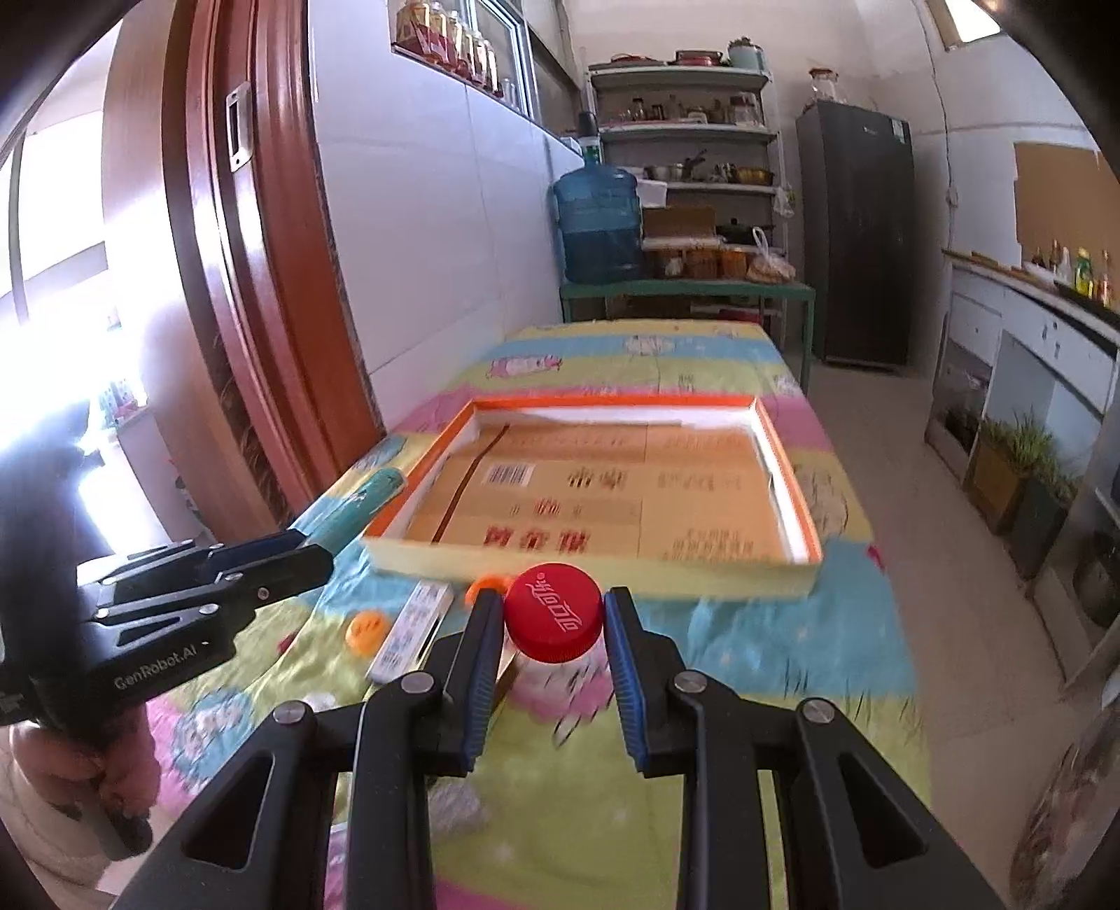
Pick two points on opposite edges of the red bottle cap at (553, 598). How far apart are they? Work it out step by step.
Actual size ≈ 3.0 cm
Edge pixels: (553, 563), (553, 663)
Size in pixels = 663 - 563 = 100 px
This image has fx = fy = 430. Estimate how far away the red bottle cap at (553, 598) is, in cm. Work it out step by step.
Distance from the camera = focal length × actual size / size in pixels = 430 × 3.0 / 100 = 12.9 cm
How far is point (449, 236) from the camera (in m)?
0.60
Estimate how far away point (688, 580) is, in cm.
23.4
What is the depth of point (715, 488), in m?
0.32
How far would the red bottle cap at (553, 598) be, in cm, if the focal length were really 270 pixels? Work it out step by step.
Distance from the camera = focal length × actual size / size in pixels = 270 × 3.0 / 100 = 8.1 cm
